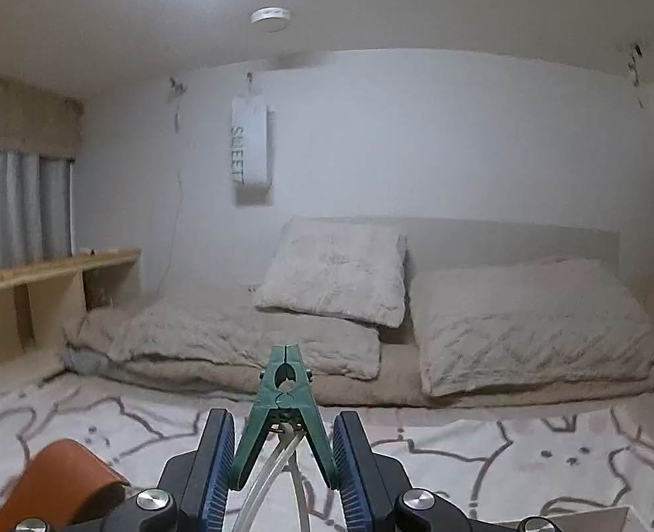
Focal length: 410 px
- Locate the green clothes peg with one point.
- (284, 413)
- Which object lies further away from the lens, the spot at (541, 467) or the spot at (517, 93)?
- the spot at (517, 93)
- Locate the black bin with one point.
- can't see any black bin
